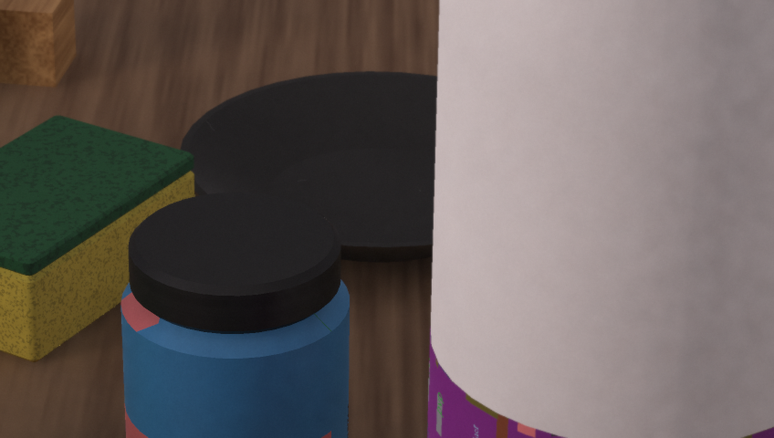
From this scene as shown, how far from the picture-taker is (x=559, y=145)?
48.5 cm

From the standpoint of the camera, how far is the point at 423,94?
3.233 ft

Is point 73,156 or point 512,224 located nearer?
point 512,224

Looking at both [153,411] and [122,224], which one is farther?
[122,224]

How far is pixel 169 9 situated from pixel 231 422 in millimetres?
440

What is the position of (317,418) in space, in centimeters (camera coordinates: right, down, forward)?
(-1.9, 5.6, 70.2)

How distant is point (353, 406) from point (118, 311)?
10.1 centimetres

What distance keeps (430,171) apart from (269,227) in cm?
25.7

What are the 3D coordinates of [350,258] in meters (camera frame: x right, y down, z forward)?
(-0.013, 0.014, 0.898)

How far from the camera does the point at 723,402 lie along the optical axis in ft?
1.67

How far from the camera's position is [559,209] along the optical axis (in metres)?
0.49

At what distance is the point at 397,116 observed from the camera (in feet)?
3.22

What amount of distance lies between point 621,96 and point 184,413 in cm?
25.1

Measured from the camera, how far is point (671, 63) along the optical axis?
18.67 inches

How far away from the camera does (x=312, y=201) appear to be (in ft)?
3.06

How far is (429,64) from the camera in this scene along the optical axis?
41.51 inches

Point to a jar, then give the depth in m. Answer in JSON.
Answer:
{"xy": [235, 321], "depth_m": 0.678}

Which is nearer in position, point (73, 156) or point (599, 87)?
point (599, 87)
